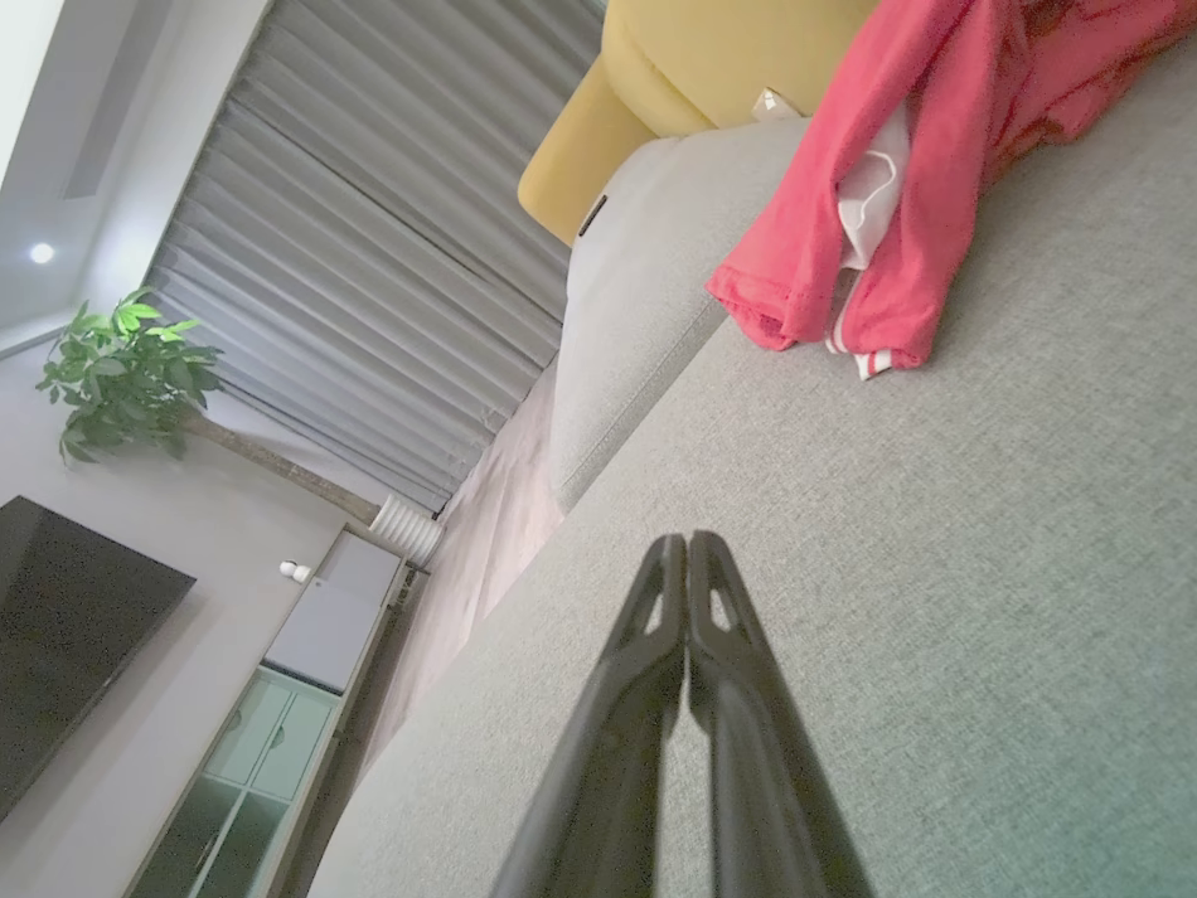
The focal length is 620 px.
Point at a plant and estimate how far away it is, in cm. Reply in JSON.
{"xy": [126, 377], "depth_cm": 281.1}
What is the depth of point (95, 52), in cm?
249.2
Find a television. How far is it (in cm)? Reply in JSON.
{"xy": [0, 654], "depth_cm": 189.6}
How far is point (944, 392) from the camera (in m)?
0.206
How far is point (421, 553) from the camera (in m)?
3.493
